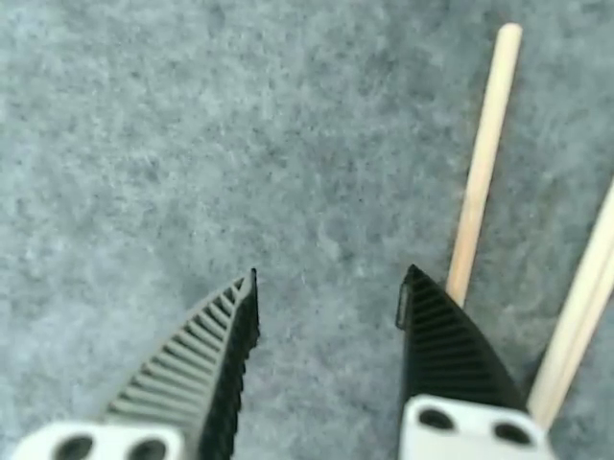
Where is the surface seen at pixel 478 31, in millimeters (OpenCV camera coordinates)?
(52, -58, 128)

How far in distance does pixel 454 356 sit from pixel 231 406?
0.164 ft

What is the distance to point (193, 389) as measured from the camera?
87 millimetres

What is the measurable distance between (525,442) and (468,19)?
112mm

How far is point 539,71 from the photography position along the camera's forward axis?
129mm

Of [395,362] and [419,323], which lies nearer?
[419,323]

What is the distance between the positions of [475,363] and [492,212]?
0.238ft

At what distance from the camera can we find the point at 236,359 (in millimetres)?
104

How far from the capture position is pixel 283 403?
17.2 cm

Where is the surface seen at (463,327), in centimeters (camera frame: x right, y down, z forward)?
(3.6, 2.2, 9.6)

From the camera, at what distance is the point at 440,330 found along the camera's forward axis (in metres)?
0.096

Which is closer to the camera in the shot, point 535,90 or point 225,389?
point 225,389

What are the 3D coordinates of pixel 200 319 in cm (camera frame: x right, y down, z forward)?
(-2.4, 2.2, 10.7)

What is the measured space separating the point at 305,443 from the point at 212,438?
10.6 centimetres

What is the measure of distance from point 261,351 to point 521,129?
117 mm

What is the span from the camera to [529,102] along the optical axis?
13.2 centimetres

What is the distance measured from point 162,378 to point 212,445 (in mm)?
17

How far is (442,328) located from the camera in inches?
3.79

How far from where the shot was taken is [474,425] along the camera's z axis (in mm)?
68

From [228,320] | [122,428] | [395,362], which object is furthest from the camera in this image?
[395,362]

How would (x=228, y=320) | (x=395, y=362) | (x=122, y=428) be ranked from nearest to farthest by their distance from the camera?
(x=122, y=428) → (x=228, y=320) → (x=395, y=362)

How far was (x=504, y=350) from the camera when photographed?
0.159 m

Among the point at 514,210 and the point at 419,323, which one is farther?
the point at 514,210
